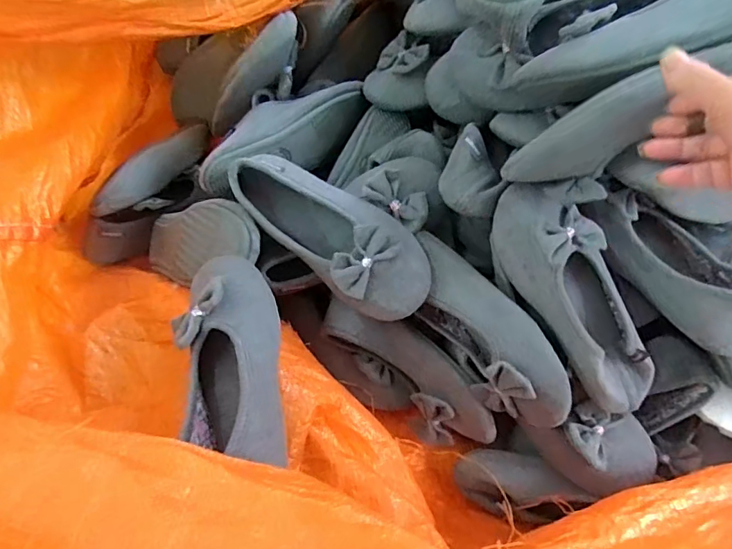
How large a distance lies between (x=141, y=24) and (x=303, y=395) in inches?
17.29

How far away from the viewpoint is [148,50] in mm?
765

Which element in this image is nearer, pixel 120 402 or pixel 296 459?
pixel 296 459

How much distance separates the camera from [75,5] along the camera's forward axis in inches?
19.70

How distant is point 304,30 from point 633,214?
0.42 metres

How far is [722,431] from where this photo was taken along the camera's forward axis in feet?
1.69

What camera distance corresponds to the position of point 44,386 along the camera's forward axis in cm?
49.5

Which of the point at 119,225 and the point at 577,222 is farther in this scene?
the point at 119,225

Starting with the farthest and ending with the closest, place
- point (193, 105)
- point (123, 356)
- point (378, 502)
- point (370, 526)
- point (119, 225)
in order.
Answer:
1. point (193, 105)
2. point (119, 225)
3. point (123, 356)
4. point (378, 502)
5. point (370, 526)

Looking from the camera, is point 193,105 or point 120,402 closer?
point 120,402

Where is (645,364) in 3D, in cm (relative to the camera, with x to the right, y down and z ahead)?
(26.8, 8.7, 46.4)

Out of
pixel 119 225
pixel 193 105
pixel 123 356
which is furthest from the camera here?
pixel 193 105

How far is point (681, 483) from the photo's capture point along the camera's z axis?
0.43 meters

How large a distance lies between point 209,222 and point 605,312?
0.41 metres

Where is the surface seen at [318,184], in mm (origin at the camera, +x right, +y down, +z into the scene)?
(-49, -94, 500)

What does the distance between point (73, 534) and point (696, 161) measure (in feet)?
1.61

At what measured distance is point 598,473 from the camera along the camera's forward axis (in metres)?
0.46

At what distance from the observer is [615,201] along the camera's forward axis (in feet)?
1.52

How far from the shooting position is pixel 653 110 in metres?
0.39

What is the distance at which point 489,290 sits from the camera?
0.47 metres

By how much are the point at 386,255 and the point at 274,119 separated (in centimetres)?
22.2

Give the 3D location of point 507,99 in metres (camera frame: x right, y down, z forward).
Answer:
(0.149, -0.184, 0.508)

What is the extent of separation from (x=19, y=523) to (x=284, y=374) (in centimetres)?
23.2
